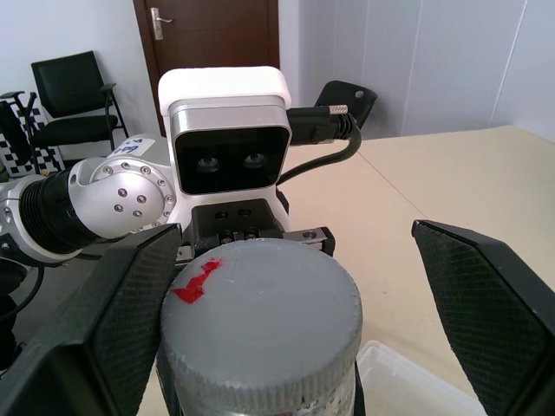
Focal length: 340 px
Estimate the camera's range to the lid near (259,315).
1) 14.2 centimetres 2) 7.6 centimetres
Answer:
2)
Say the depth of the point at (107,299).
1) 22.5 centimetres 2) 9.3 centimetres 3) 14.5 centimetres 4) 6.0 centimetres
Answer:
4)
I want to know how far the point at (390,184) is from the camera.
1) 52.6 centimetres 2) 33.9 centimetres
Answer:
1)
Determine the distance from the lid near (259,315) to the point at (131,191).
1) 28.4 centimetres 2) 16.4 centimetres
Answer:
2)
In this picture, how far from the camera is the point at (131,191)?
1) 14.3 centimetres 2) 21.2 centimetres 3) 9.7 centimetres 4) 31.4 centimetres
Answer:
2)
Which sits further from the lens, the point at (488,396) or the point at (219,267)?
1) the point at (488,396) 2) the point at (219,267)
Answer:
2)
